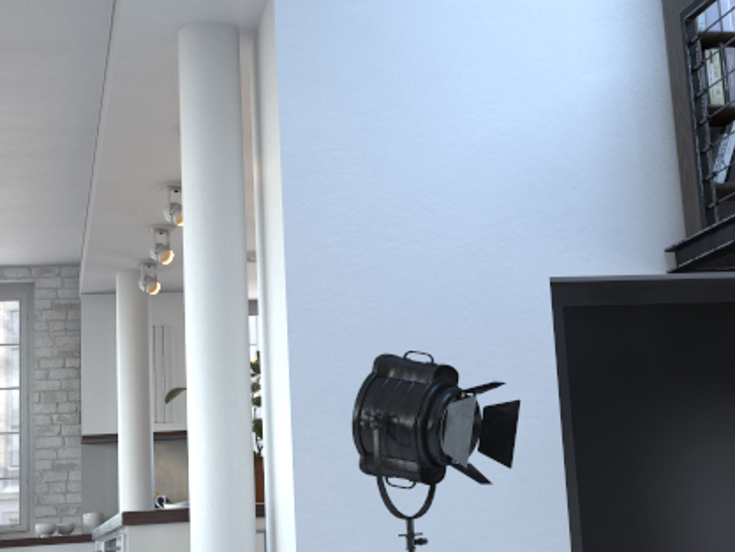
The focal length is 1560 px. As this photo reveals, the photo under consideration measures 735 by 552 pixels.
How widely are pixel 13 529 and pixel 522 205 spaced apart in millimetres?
7672

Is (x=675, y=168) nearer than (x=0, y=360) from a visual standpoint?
Yes

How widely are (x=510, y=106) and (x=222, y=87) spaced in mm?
1119

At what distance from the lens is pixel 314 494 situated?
17.8 ft

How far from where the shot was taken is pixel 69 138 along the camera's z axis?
29.0ft

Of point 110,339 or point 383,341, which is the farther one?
point 110,339

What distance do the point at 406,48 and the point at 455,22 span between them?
0.23 metres

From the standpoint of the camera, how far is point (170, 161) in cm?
823

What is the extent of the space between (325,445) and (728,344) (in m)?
1.63

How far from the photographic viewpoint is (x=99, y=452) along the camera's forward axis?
12.4m

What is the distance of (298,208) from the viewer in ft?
18.3

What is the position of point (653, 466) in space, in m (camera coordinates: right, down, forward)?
(1.06, 0.71, 5.80)

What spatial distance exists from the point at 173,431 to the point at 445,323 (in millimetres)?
6841

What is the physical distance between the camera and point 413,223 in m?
5.66

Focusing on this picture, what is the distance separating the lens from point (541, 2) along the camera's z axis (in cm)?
591

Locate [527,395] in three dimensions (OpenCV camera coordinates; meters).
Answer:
(0.58, 0.43, 5.63)

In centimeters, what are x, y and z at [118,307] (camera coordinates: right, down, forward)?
(-177, 22, 1133)

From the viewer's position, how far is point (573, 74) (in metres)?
5.88

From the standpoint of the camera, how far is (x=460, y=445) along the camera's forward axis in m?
4.65

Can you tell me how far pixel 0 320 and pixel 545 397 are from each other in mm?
7816

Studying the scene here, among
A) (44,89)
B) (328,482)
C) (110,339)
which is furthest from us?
(110,339)

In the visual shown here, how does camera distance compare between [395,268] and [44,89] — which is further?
[44,89]

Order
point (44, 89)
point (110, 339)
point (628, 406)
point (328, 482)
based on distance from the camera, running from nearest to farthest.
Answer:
point (328, 482) < point (628, 406) < point (44, 89) < point (110, 339)
